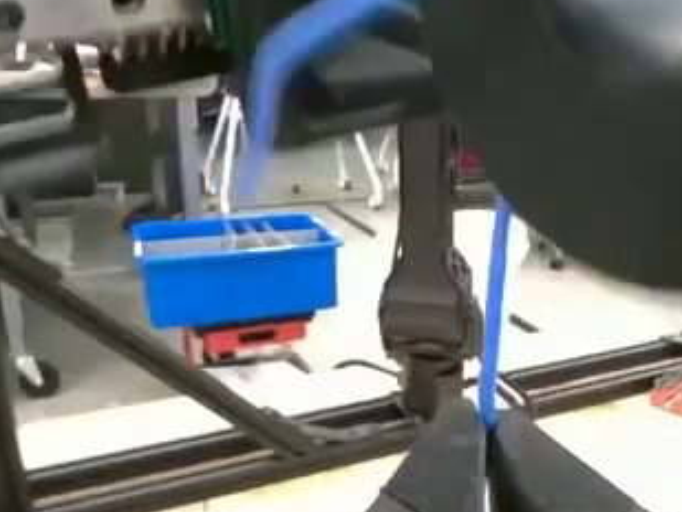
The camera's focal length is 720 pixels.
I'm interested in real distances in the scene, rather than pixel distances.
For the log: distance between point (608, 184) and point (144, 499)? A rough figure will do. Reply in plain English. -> It's about 55 cm.
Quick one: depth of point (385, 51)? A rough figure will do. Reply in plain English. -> Somewhere near 13 cm.
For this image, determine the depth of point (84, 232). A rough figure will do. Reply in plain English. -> It's roughly 304 cm from the lens.
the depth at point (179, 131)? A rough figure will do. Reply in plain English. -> 277 cm.
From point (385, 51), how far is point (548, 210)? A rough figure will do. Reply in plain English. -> About 6 cm.
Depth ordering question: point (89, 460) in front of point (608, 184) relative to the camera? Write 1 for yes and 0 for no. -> 0
